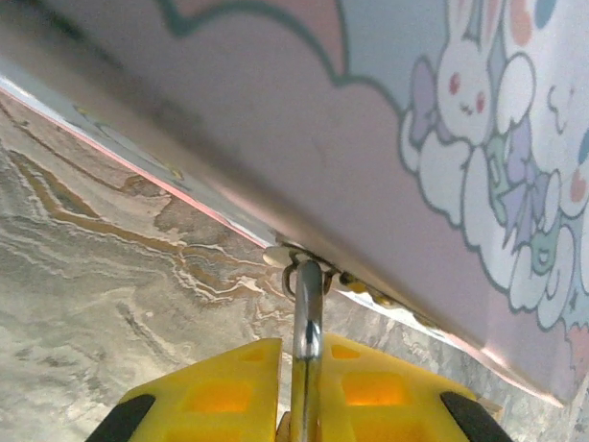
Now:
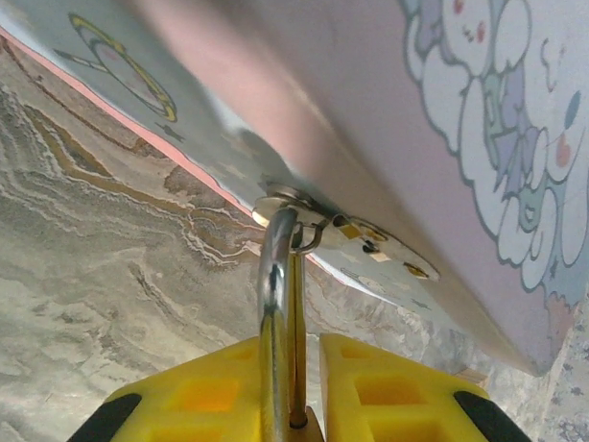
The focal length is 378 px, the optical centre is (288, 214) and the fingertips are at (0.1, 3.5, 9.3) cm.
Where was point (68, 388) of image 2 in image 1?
[52, 433]
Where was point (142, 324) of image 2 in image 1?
[131, 364]
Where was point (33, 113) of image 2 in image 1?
[18, 158]
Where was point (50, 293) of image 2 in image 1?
[34, 337]
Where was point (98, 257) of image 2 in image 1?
[85, 299]
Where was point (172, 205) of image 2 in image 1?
[162, 243]
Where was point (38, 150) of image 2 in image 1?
[24, 194]
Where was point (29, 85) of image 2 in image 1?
[14, 130]
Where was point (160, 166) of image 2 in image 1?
[150, 205]
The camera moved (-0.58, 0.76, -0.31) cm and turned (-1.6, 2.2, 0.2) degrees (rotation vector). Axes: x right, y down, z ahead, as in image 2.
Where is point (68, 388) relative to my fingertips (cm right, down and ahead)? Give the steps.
Match in image 1: (52, 433)
Lens distortion: small
Without the rotation = (52, 433) rotated by (1.6, -2.2, -0.2) degrees = (36, 425)
Shift in y = 425 - 388 = 37 px
Pixels from centre = 425 - 214 = 211 px
Depth = (focal length * move down - pixels from centre * move ahead) / shift = (378 * 0.76 - 211 * (-0.31)) / 37 = (287.28 - (-65.41)) / 37 = 352.69 / 37 = 9.5 cm
Right of the camera = (x - centre x) * depth / focal length = (68 - 288) * 9.5 / 378 = -5.5 cm
Down from the camera = (y - centre y) * depth / focal length = (388 - 214) * 9.5 / 378 = 4.4 cm
Offset = (right, down, depth) - fingertips = (-5.5, 4.4, 9.5) - (0.1, 3.5, 9.3) = (-5.6, 0.9, 0.2) cm
If I closed now, would that point be between the fingertips? no
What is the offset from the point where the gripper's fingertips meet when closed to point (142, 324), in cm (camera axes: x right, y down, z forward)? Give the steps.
Match in image 1: (131, 364)
Lens distortion: small
Without the rotation = (131, 364) rotated by (1.6, -2.2, -0.2) degrees = (116, 355)
Shift in y = 355 - 324 = 31 px
Pixels from centre = 355 - 214 = 141 px
Depth = (focal length * move down - pixels from centre * move ahead) / shift = (378 * 0.76 - 141 * (-0.31)) / 31 = (287.28 - (-43.71)) / 31 = 330.99 / 31 = 10.7 cm
Right of the camera = (x - centre x) * depth / focal length = (142 - 288) * 10.7 / 378 = -4.1 cm
Down from the camera = (y - centre y) * depth / focal length = (324 - 214) * 10.7 / 378 = 3.1 cm
Offset = (right, down, depth) - fingertips = (-4.1, 3.1, 10.7) - (0.1, 3.5, 9.3) = (-4.2, -0.4, 1.4) cm
If I closed now, would that point be between the fingertips? maybe
